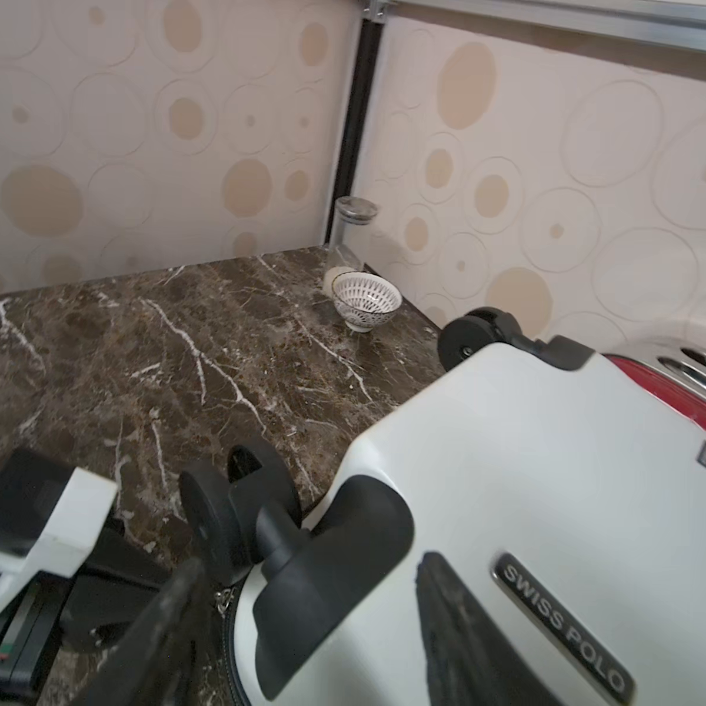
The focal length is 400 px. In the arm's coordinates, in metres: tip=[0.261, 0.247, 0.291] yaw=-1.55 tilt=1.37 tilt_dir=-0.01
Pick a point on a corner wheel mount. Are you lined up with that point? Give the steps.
Corner wheel mount: pixel (360, 515)
Going straight down, the gripper lands at: (280, 673)
Gap right in the image ~ 0.030 m
Gap up in the image ~ 0.050 m
Image right, in the arm's axes = (cos(yaw), sin(yaw)) = (cos(-1.55), sin(-1.55)) = (0.021, -1.000)
Image up, in the arm's axes = (-sin(yaw), cos(yaw)) = (1.000, 0.021)
Move = gap right * image right + gap up * image up = 0.030 * (0.021, -1.000) + 0.050 * (1.000, 0.021) = (0.051, -0.029) m
Target = tip + move = (0.261, 0.247) + (0.051, -0.029) = (0.312, 0.218) m
Distance to move = sqrt(0.051**2 + (-0.029)**2) = 0.059 m
Lined up (within 0.02 m)? 0.059 >= 0.02, so no
